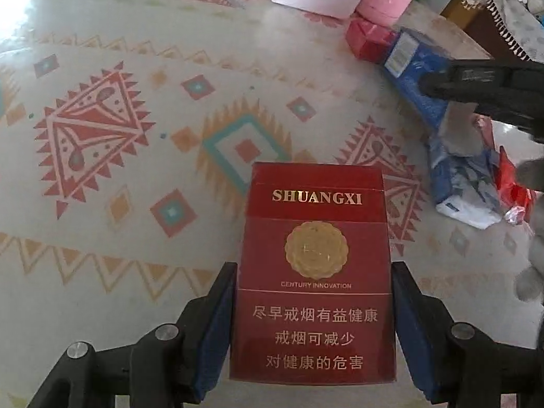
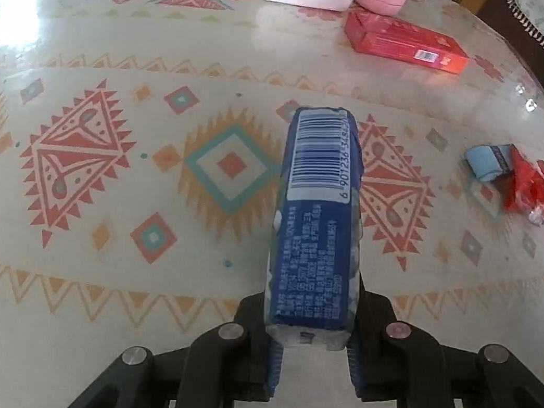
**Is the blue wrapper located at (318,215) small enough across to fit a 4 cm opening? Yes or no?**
yes

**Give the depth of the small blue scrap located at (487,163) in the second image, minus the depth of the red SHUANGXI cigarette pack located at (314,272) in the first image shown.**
11.2 cm

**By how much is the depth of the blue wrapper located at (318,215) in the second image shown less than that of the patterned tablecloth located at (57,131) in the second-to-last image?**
4.5 cm

